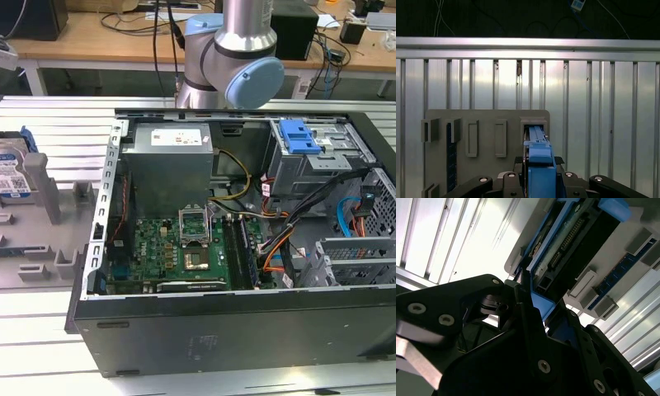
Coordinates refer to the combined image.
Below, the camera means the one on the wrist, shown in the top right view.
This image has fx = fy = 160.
Euclidean pixel (625, 128)–the blue-edged disk near (536, 140)	0.201 m
farther-by pixel (403, 27) vs pixel (456, 135)	0.859 m
the blue-edged disk near (536, 140) distance from lens	0.162 m
proximity winner pixel (531, 13) vs pixel (636, 54)	pixel (636, 54)
